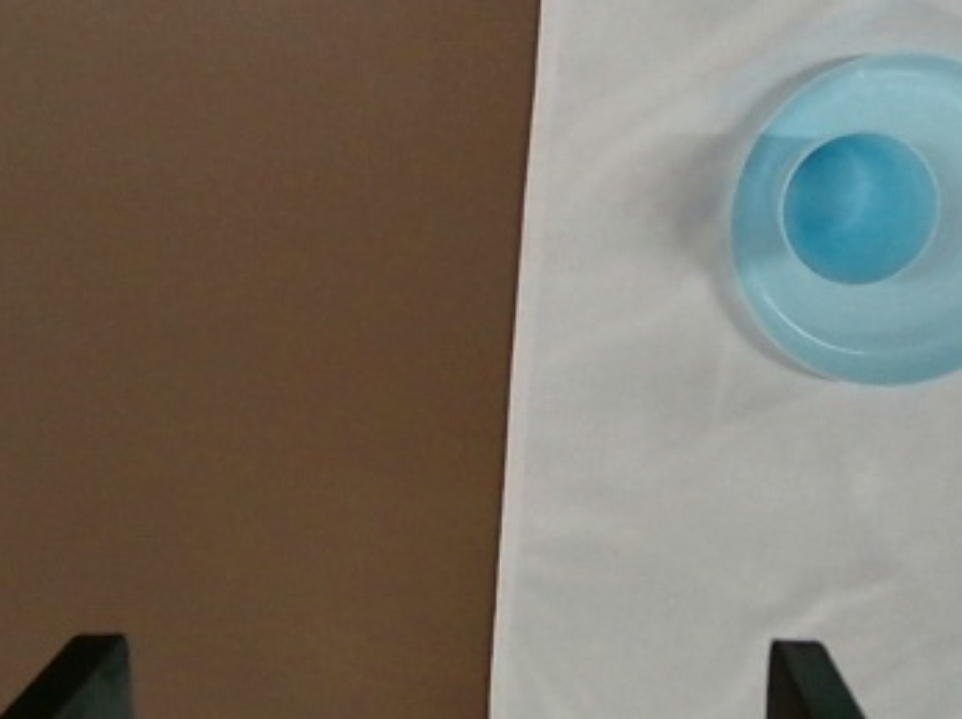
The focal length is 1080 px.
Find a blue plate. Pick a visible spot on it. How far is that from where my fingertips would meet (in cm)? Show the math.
Where the fingertips would meet: at (448, 702), depth ~ 16.4 cm
Blue plate: at (902, 190), depth ~ 59.4 cm
Forward = object depth - fingertip depth = 59.4 - 16.4 = 43.0 cm
Right of the fingertips ~ 22.3 cm
Down from the fingertips ~ -11.9 cm
Straight-line distance = sqrt(forward**2 + right**2 + down**2) = sqrt(43.0**2 + 22.3**2 + (-11.9)**2) = 49.9 cm
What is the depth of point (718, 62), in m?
0.59
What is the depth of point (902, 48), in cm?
58.5
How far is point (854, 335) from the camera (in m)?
0.61
